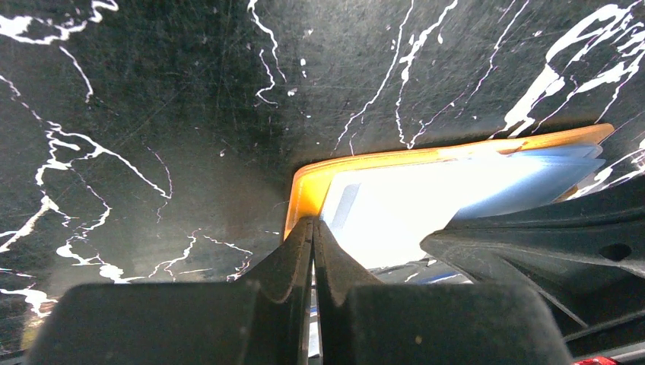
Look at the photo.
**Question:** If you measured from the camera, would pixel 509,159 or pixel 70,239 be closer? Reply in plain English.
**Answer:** Weighing pixel 509,159 against pixel 70,239 for camera distance, the nearer is pixel 70,239.

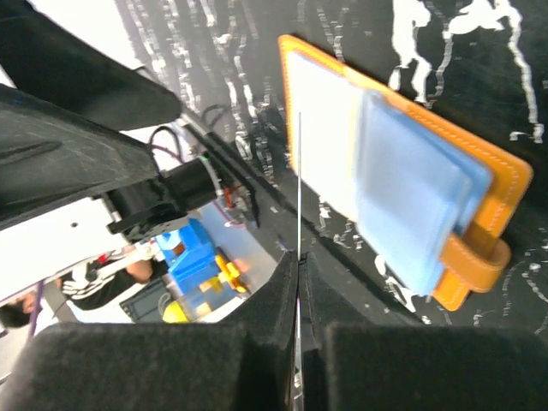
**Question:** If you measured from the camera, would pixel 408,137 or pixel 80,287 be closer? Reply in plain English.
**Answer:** Weighing pixel 408,137 against pixel 80,287 for camera distance, the nearer is pixel 408,137.

